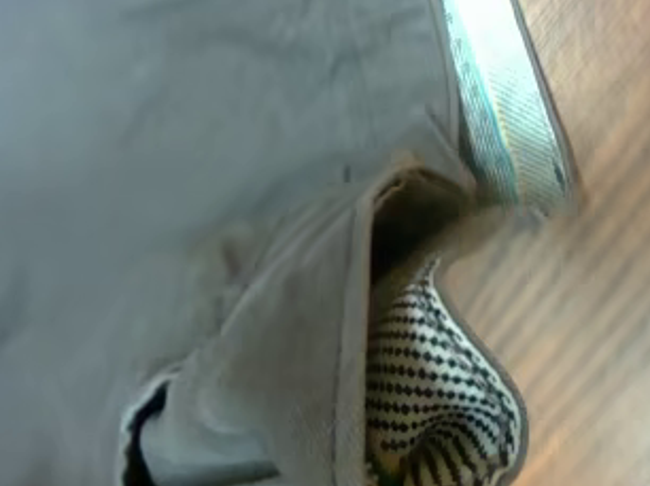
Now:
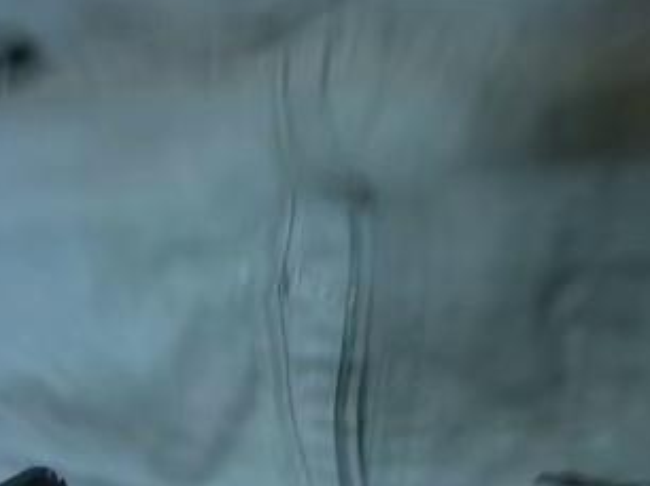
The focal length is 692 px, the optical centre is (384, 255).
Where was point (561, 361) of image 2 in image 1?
out of view
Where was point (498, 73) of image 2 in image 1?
out of view
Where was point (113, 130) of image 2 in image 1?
out of view
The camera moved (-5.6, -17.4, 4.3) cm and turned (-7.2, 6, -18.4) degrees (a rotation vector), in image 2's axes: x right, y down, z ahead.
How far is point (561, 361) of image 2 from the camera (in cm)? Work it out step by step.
Match in image 1: out of view, so can't triangulate
Estimated depth ≈ 21.5 cm
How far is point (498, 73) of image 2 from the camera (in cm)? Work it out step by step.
Match in image 1: out of view, so can't triangulate
Estimated depth ≈ 19.7 cm
